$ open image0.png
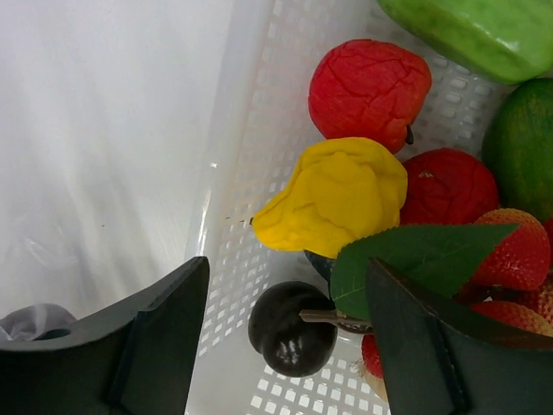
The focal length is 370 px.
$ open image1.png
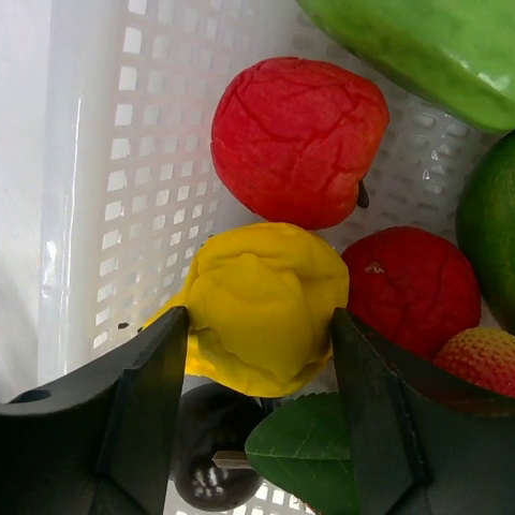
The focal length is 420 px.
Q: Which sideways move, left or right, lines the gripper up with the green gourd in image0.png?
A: Right
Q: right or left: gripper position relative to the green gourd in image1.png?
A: Left
